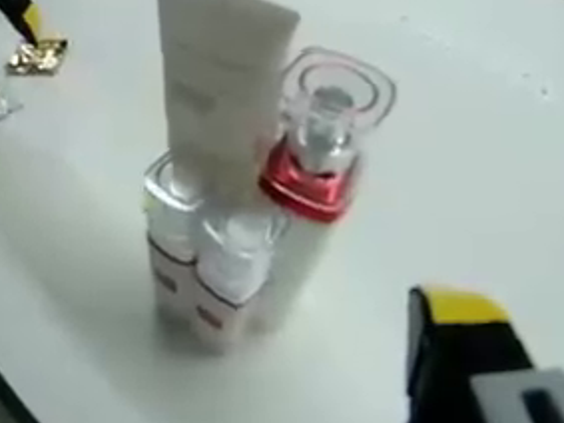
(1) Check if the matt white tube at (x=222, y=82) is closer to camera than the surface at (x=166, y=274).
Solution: Yes
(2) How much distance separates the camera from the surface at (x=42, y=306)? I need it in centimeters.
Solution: 23.0 cm
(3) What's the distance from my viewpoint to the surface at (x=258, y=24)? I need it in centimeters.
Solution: 12.6 cm
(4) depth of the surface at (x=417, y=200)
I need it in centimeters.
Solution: 33.3 cm
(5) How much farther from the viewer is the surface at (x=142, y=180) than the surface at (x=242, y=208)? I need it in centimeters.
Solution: 14.4 cm
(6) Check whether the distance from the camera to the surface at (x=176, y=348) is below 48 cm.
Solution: Yes
